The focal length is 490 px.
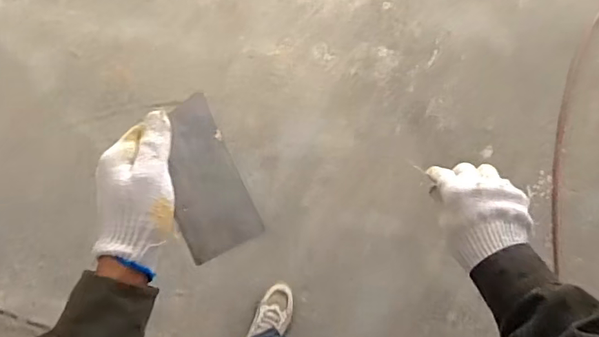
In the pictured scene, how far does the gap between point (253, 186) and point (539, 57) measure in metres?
1.025

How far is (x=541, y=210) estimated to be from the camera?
5.143 ft

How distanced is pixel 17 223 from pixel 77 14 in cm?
65.7

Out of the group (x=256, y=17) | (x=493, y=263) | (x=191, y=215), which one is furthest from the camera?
(x=256, y=17)

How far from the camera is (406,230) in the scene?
1.456m

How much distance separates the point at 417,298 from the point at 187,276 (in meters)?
0.669

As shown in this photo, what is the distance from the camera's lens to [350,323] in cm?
144.4

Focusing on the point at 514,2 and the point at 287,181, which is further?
the point at 514,2

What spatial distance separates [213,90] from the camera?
1.506 metres

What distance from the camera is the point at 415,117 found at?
1.547m

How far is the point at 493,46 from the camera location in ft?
5.363

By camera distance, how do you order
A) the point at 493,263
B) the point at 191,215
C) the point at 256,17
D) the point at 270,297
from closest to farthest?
the point at 191,215 → the point at 493,263 → the point at 270,297 → the point at 256,17

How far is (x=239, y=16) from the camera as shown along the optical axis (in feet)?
5.162

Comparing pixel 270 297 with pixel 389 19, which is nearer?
pixel 270 297

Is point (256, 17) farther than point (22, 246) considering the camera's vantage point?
Yes

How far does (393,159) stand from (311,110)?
0.295 m

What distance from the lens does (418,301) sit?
144.9 cm

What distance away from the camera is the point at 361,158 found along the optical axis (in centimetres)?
150.9

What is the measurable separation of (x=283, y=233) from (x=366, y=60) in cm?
61.1

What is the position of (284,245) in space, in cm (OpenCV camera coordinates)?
(-4.3, 22.5, 145.5)

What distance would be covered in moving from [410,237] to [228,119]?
64.6 cm

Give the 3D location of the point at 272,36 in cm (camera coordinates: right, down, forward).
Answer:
(-8.5, -42.0, 157.1)

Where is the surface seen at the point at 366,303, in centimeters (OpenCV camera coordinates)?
(19.8, 39.6, 145.1)
